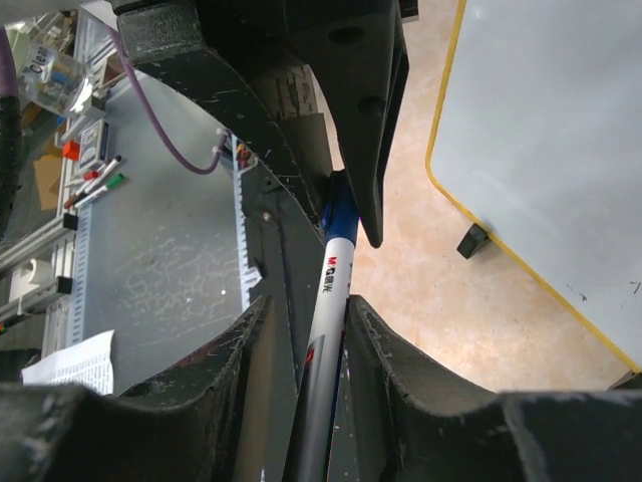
The point at 416,209 further away than the point at 133,197? -> no
14 inches — is the point at 224,130 closer than that to the camera? -> no
Which is the far one, the point at 202,119 or the point at 514,398? -> the point at 202,119
Depth estimate for the point at 81,330, please. Roughly is fine. Write numbers in words. -> twenty-seven inches
Say the depth of the point at 217,304. Roughly is fine. Write numbers in words. -> twenty-one inches
